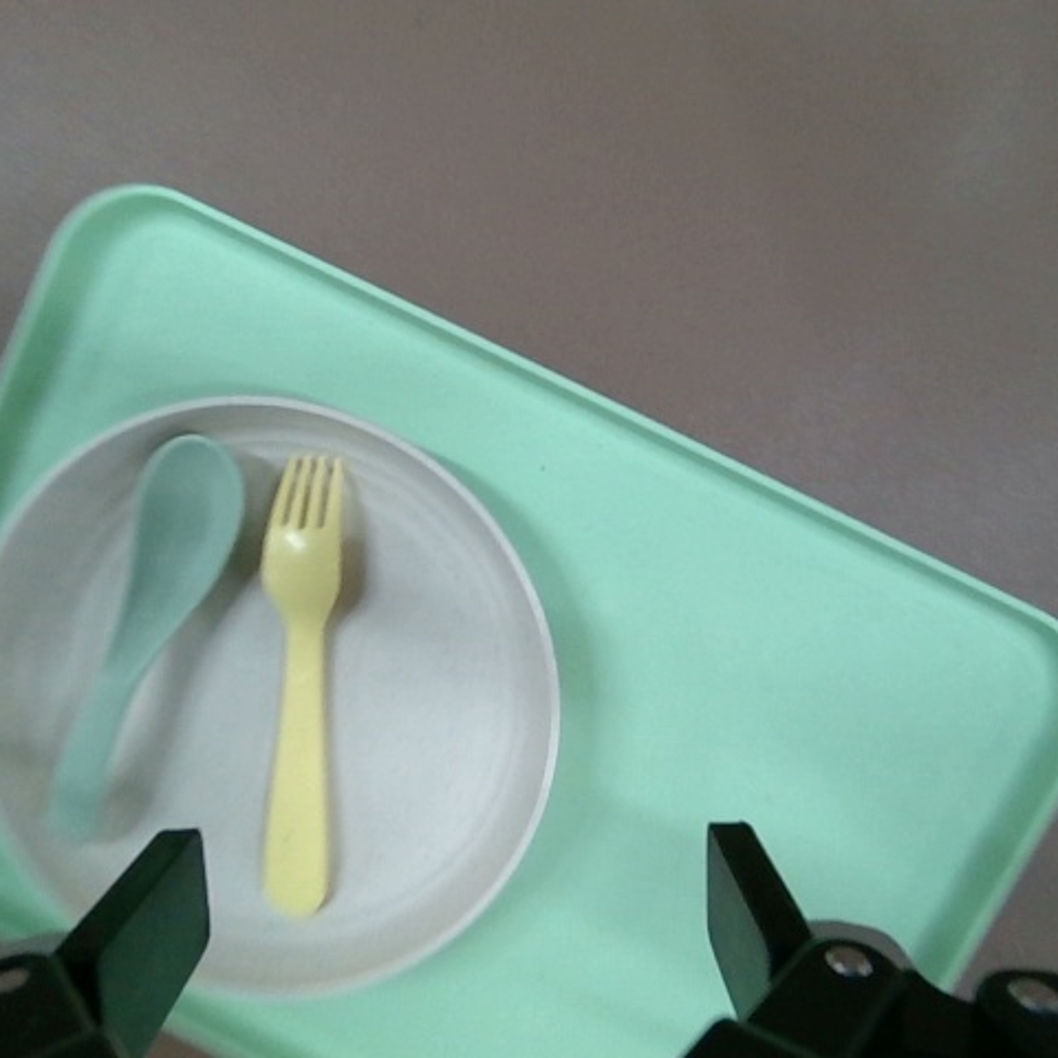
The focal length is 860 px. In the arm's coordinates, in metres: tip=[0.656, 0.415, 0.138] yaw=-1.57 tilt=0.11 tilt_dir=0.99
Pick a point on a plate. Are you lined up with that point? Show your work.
Plate: at (444, 673)
Spot straight below the gripper: (514, 687)
Gap right in the image ≈ -0.024 m
Gap up in the image ≈ 0.004 m
Image right, in the arm's axes = (cos(yaw), sin(yaw)) = (cos(-1.57), sin(-1.57)) = (0.001, -1.000)
Image up, in the arm's axes = (-sin(yaw), cos(yaw)) = (1.000, 0.001)
Move = gap right × image right + gap up × image up = -0.024 × (0.001, -1.000) + 0.004 × (1.000, 0.001) = (0.004, 0.024) m
Goal = tip + move = (0.656, 0.415) + (0.004, 0.024) = (0.660, 0.439) m
Length of the move = √(0.004² + 0.024²) = 0.024 m
Lined up (within 0.02 m)? 0.024 ≥ 0.02, so no
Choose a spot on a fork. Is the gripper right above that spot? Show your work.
Fork: at (300, 567)
Spot straight below the gripper: (514, 687)
Gap right in the image ≈ -0.067 m
Gap up in the image ≈ 0.042 m
Image right, in the arm's axes = (cos(yaw), sin(yaw)) = (cos(-1.57), sin(-1.57)) = (0.001, -1.000)
Image up, in the arm's axes = (-sin(yaw), cos(yaw)) = (1.000, 0.001)
Move = gap right × image right + gap up × image up = -0.067 × (0.001, -1.000) + 0.042 × (1.000, 0.001) = (0.042, 0.067) m
Goal = tip + move = (0.656, 0.415) + (0.042, 0.067) = (0.698, 0.482) m
Length of the move = √(0.042² + 0.067²) = 0.079 m
Lined up (within 0.02 m)? 0.079 ≥ 0.02, so no
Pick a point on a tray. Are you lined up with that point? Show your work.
Tray: at (776, 666)
Spot straight below the gripper: (514, 687)
Gap right in the image ≈ 0.089 m
Gap up in the image ≈ 0.006 m
Image right, in the arm's axes = (cos(yaw), sin(yaw)) = (cos(-1.57), sin(-1.57)) = (0.001, -1.000)
Image up, in the arm's axes = (-sin(yaw), cos(yaw)) = (1.000, 0.001)
Move = gap right × image right + gap up × image up = 0.089 × (0.001, -1.000) + 0.006 × (1.000, 0.001) = (0.006, -0.089) m
Goal = tip + move = (0.656, 0.415) + (0.006, -0.089) = (0.662, 0.326) m
Length of the move = √(0.006² + (-0.089)²) = 0.089 m
Lined up (within 0.02 m)? 0.089 ≥ 0.02, so no
